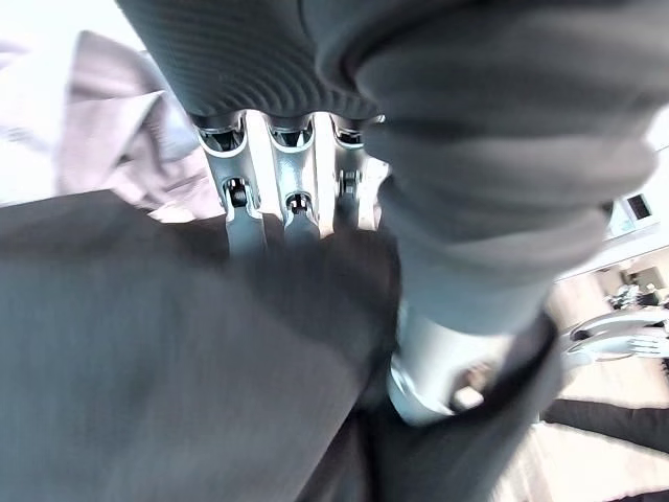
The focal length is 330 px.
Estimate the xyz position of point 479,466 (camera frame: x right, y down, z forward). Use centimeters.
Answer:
(4.4, 6.4, 10.6)

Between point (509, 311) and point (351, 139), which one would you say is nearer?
point (509, 311)

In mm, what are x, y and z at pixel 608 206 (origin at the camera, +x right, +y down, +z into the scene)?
(55, -13, 67)

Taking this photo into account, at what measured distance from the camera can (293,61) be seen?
0.237ft

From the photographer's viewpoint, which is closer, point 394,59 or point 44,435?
point 394,59

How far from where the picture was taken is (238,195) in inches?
5.14

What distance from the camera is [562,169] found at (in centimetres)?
5.8

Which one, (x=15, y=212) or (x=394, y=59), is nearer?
(x=394, y=59)

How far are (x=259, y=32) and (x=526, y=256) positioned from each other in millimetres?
68

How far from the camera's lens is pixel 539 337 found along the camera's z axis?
0.347 ft

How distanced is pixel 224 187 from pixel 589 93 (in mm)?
113

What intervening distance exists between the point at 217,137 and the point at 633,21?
105mm

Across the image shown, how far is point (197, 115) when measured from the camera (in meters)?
0.097

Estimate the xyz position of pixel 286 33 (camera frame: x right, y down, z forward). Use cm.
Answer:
(-1.1, -4.6, 6.4)

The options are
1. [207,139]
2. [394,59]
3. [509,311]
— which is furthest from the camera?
[207,139]

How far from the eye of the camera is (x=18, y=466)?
8.3cm

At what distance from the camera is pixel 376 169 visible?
134mm

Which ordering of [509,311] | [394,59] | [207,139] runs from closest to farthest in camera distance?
[394,59] < [509,311] < [207,139]

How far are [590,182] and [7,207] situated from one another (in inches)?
5.70

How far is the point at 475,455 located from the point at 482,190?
0.091 metres

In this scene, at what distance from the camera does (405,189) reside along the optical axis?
0.241 feet

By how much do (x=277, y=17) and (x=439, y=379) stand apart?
10.4 centimetres

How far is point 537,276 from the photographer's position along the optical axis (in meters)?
0.070
